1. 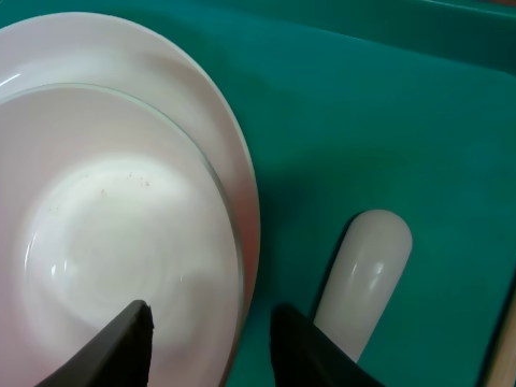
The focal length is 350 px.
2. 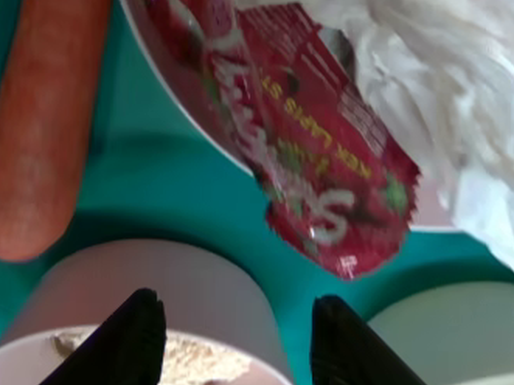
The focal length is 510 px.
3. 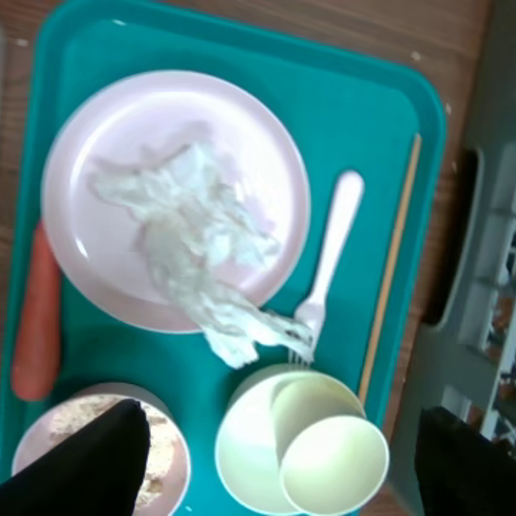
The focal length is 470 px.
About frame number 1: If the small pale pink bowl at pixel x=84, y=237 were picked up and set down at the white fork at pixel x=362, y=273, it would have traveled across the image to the right.
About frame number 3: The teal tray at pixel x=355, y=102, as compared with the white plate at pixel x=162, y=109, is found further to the right in the image.
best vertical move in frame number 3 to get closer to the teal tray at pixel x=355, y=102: up
